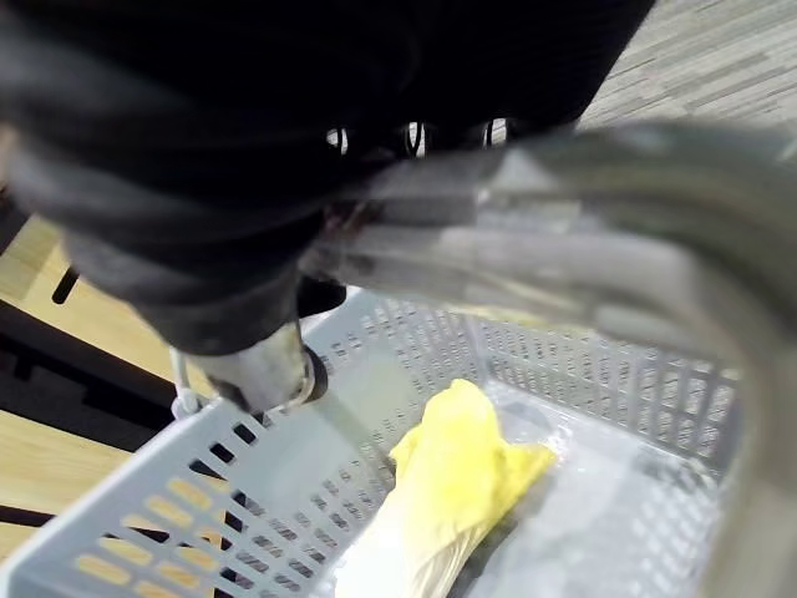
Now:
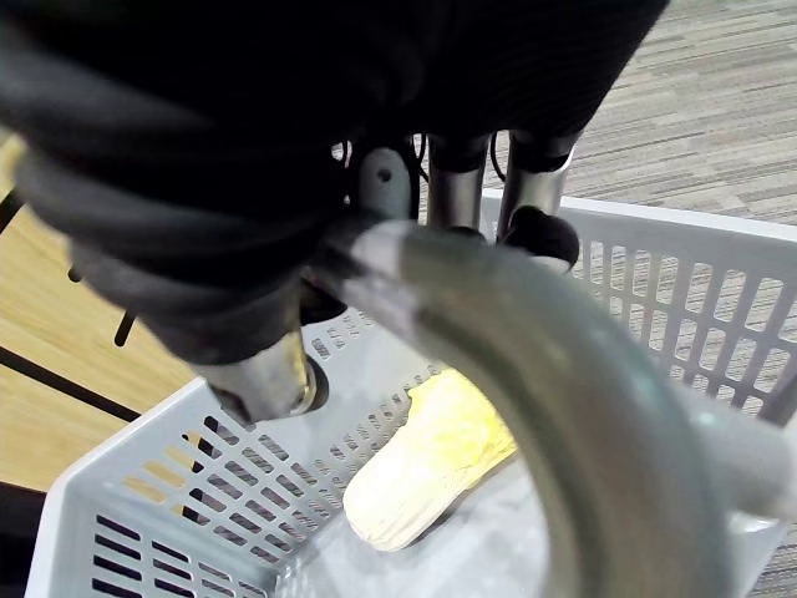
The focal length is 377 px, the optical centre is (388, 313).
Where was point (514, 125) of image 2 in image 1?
on the gripper
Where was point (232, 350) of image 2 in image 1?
on the gripper
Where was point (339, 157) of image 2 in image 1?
on the gripper
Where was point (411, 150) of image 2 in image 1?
on the gripper
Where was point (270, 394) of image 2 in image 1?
on the gripper
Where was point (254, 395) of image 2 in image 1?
on the gripper
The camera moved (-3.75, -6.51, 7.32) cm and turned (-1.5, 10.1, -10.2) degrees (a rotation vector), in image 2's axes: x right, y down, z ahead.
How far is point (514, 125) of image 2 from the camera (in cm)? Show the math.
Same point in image 1: it moves with the camera, so can't triangulate
Depth ~ 7.6 cm
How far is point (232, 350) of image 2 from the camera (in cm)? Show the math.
Same point in image 1: it moves with the camera, so can't triangulate
Depth ~ 7.4 cm
